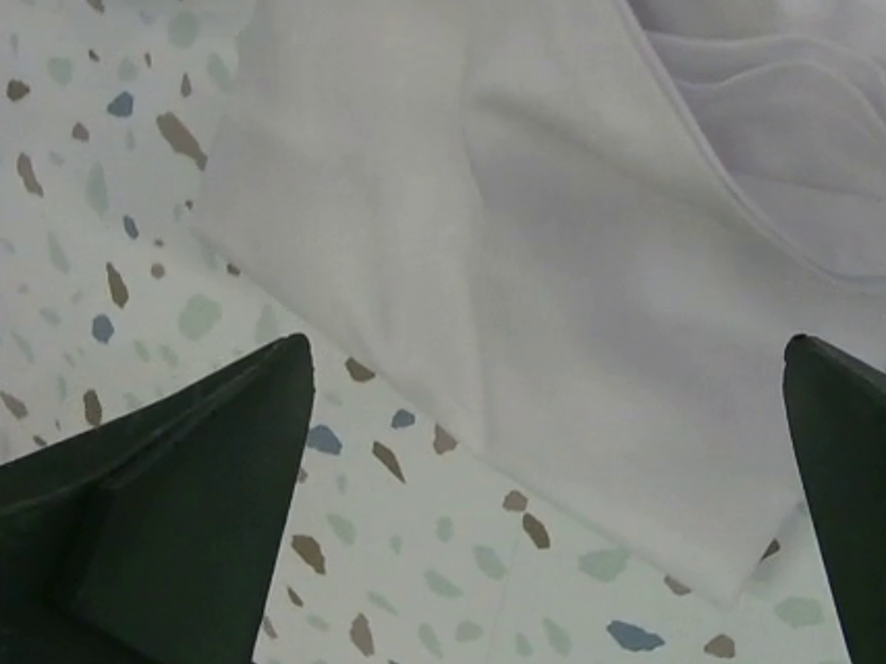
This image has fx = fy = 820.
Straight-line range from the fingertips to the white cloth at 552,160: 10.0cm.
